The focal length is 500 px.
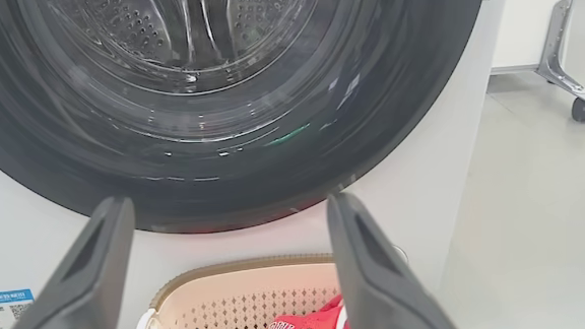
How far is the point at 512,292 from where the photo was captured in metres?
0.737

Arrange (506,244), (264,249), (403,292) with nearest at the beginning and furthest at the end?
(403,292), (264,249), (506,244)

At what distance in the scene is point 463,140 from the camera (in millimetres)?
551

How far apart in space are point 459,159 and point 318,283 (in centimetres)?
20.7

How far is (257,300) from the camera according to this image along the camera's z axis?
586 millimetres

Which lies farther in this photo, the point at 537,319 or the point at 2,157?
the point at 537,319

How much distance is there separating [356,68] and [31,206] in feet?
1.125

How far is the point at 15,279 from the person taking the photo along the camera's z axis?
0.522 m

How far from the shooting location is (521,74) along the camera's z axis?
1.348 m

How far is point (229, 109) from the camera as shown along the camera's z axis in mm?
486

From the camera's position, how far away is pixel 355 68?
1.467 ft

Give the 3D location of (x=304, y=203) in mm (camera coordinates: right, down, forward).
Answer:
(11, 38, 492)

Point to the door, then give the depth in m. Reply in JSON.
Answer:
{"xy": [181, 172], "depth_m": 0.461}

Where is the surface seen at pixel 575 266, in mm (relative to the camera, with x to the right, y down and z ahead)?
(403, 145, 784)

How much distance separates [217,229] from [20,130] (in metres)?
0.209

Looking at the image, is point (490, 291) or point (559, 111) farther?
point (559, 111)

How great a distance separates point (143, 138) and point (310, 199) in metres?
0.170

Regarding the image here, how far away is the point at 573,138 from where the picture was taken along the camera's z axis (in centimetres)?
109.2
